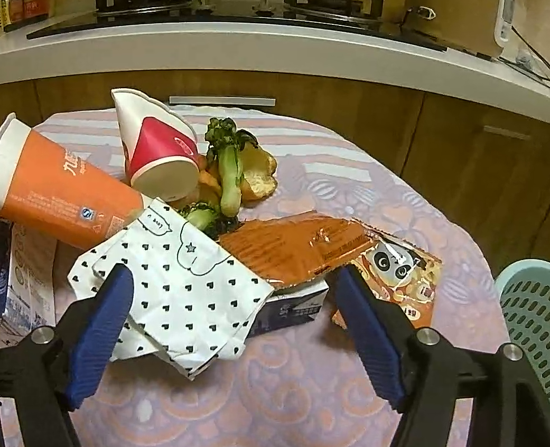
Comparing the red-and-white cup at (159, 151) and the counter at (238, 46), the smaller distance from the camera belongs to the red-and-white cup.
Subtracting the depth of the orange cup at (54, 194) from that of the panda wrapper at (396, 268) gives 8.0 centimetres.
Measured from the camera, the round table at (238, 426) is 15.0 centimetres away.
Between the orange foil wrapper at (291, 248) and point (171, 84), the one lying at greater depth is point (171, 84).
Depth comparison of point (339, 151) and point (419, 325): the farther is point (339, 151).
The segment joining the counter at (238, 46) and point (364, 211) has a length of 24.5 centimetres.
